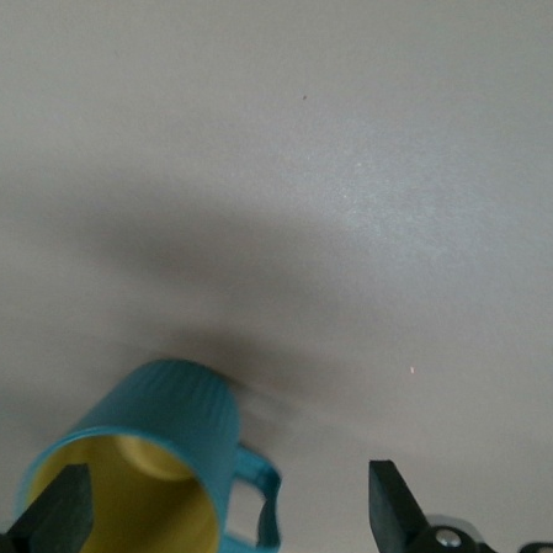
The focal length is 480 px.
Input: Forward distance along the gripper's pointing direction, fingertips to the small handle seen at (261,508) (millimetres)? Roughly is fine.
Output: 110 mm
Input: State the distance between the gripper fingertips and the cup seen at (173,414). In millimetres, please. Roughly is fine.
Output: 55 mm
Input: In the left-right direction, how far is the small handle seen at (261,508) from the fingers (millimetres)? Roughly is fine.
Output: 12 mm to the right
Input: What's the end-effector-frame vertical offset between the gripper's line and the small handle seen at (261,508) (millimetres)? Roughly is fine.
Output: 79 mm down
